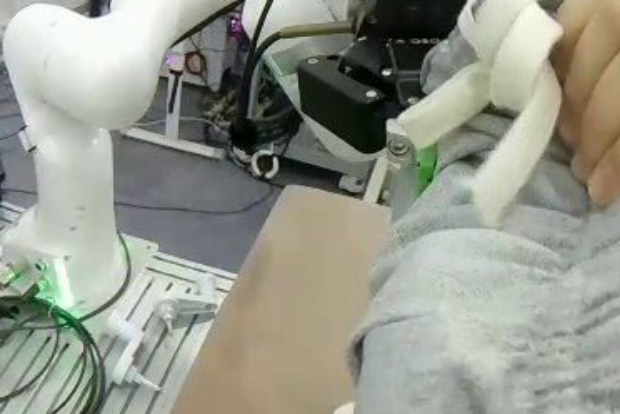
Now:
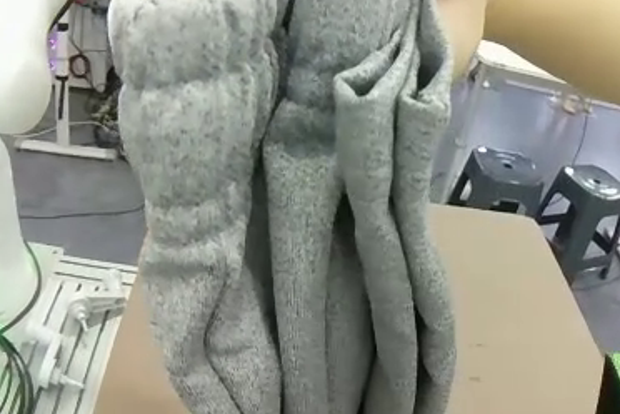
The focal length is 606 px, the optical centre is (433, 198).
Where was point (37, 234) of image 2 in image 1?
[133, 224]
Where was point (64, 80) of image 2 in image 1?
[178, 75]
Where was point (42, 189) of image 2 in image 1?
[144, 178]
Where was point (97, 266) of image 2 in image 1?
[192, 267]
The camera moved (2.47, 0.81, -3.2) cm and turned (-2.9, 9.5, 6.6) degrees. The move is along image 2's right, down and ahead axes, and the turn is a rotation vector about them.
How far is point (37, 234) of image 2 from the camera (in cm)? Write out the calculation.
Same point in image 1: (133, 224)
Lens distortion: too large to triangulate
Depth by eye: about 185.6 cm
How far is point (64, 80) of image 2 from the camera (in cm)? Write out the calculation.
Same point in image 1: (178, 75)
Lens distortion: too large to triangulate
Depth by eye: about 213.5 cm
